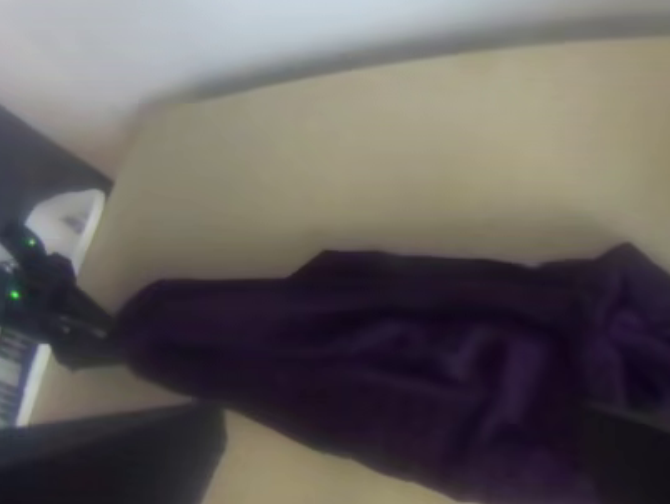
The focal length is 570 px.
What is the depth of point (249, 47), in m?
0.821
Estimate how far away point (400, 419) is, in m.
0.402
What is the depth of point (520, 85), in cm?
49.2
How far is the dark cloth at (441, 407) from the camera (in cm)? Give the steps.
Physical size: about 16.9 cm
Edge pixels: (438, 260), (443, 492)
Size in the image = sqrt((443 - 438)^2 + (492 - 260)^2) = 232 px
Distance from the camera = focal length * physical size / size in the image = 570 * 16.9 / 232 = 41.5 cm
